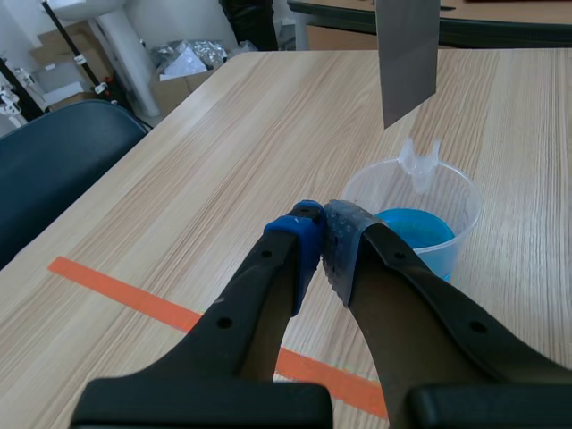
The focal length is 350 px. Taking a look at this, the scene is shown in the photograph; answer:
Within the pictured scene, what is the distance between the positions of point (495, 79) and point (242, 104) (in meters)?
0.371

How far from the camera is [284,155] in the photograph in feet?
1.496

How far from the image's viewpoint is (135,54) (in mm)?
2087

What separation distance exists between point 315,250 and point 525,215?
288 millimetres

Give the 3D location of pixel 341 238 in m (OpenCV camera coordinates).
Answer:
(0.017, 0.006, 0.114)

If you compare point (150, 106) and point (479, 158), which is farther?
point (150, 106)

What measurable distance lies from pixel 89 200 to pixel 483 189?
0.484 m

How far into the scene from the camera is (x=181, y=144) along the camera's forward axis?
0.528 m

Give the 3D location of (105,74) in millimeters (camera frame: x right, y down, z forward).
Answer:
(-1154, -918, 2183)

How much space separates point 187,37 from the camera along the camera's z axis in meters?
2.286

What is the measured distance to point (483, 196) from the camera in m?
0.344

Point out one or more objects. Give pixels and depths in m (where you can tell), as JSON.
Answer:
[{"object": "blue beaker", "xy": [447, 191]}, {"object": "plate", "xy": [407, 54], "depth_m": 0.204}]

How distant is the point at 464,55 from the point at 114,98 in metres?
2.099

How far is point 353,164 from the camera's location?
417 mm

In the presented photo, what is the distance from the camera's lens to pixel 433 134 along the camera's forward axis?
424mm

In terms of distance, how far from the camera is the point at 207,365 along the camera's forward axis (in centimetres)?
6.0

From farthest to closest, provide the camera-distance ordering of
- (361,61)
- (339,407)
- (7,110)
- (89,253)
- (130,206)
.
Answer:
1. (7,110)
2. (361,61)
3. (130,206)
4. (89,253)
5. (339,407)

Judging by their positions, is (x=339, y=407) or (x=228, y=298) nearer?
(x=228, y=298)
